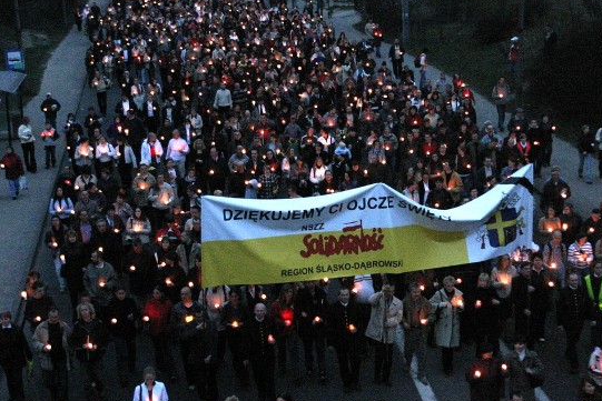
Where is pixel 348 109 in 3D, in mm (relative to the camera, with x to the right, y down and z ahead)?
(1227, -2337, 27744)

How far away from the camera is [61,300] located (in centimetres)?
1688

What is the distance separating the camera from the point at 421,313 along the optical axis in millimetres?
13005

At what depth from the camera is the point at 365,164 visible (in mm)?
22206

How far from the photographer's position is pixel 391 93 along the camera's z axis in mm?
29757

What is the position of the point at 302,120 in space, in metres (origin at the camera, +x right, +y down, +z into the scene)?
(0.03, -1.90, 25.79)

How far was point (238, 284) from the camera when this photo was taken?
39.1ft

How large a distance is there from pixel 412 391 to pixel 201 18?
3914 cm

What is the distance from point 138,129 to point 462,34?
89.3 feet

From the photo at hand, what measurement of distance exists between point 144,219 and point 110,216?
554 mm

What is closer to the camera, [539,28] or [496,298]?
[496,298]

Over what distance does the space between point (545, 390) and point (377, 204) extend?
10.1ft

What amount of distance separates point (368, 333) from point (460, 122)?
44.9 feet

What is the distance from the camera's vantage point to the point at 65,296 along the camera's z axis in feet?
56.1

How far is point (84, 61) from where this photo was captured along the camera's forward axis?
46.0 m

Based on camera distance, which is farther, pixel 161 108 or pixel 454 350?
pixel 161 108

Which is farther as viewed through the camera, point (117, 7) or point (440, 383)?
point (117, 7)

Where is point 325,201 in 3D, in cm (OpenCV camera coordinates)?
(27, 1, 1186)

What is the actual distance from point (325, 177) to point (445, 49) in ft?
92.7

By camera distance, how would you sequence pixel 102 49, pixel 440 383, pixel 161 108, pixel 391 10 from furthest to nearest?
1. pixel 391 10
2. pixel 102 49
3. pixel 161 108
4. pixel 440 383

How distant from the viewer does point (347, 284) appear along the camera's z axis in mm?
13922

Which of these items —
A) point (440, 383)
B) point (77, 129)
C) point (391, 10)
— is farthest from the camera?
point (391, 10)

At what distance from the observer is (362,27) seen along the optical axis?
56.6 metres
